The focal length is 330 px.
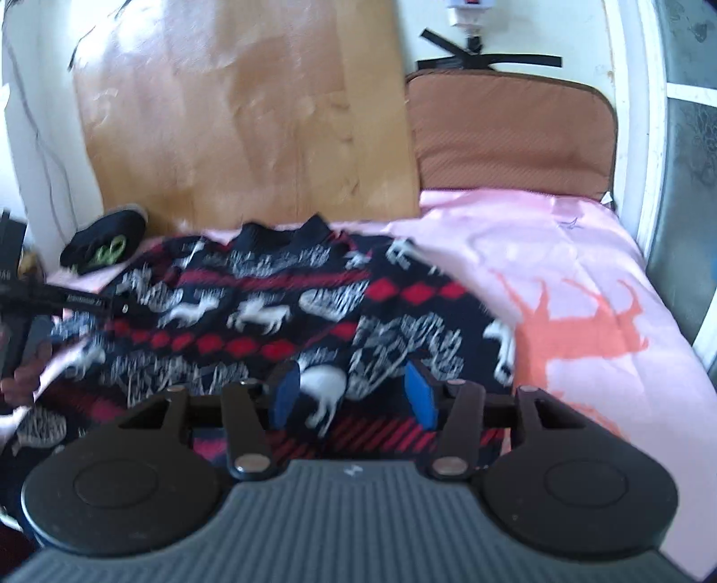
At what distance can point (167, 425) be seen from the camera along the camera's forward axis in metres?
0.068

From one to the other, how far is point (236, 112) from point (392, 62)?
0.295m

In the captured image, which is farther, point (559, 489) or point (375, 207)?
point (375, 207)

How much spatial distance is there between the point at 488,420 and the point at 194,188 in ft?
2.295

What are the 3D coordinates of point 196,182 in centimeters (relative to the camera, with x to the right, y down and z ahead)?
(-30.9, -24.2, 61.5)

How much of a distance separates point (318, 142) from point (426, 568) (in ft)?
1.954

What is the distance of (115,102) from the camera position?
515mm

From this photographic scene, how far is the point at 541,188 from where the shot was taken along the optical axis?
1.612ft

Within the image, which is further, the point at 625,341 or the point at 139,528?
the point at 625,341

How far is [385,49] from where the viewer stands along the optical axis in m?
0.423

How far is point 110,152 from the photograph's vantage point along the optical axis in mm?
589

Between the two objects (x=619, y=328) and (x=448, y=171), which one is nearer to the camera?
(x=619, y=328)

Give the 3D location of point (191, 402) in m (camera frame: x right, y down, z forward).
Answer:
(-0.044, 0.030, 0.084)

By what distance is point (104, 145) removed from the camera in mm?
579

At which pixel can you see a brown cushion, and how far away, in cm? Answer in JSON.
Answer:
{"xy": [511, 139], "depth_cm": 46.0}

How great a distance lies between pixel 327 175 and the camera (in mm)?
568

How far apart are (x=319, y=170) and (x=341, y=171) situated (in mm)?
40

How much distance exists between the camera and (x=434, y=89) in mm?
447
